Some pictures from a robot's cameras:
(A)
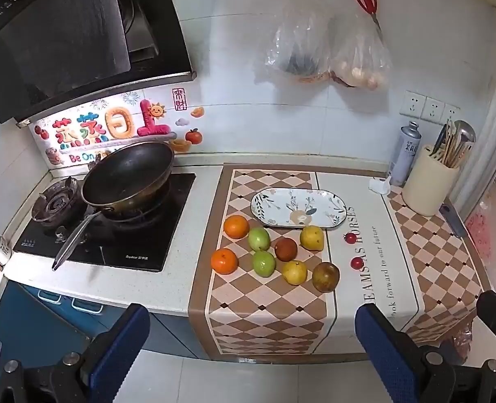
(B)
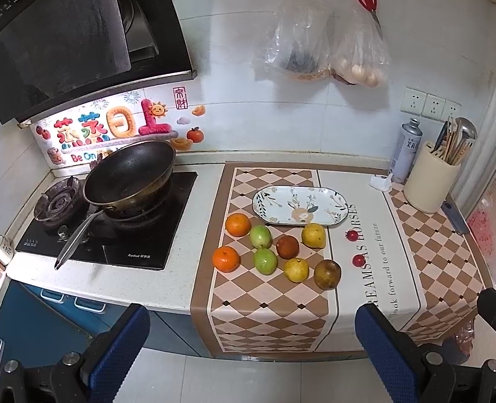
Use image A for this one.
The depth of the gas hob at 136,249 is 635 millimetres.
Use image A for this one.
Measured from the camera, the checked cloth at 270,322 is 502 millimetres away.
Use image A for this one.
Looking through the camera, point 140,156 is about 780 millimetres away.
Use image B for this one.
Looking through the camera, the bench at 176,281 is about 565 millimetres away.
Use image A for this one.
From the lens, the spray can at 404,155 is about 727 millimetres away.
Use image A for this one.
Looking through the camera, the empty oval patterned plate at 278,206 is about 733 millimetres away.
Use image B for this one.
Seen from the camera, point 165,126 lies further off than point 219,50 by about 186 millimetres.
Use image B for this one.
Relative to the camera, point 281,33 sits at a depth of 505 millimetres.
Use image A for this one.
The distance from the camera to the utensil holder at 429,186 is 632 millimetres.
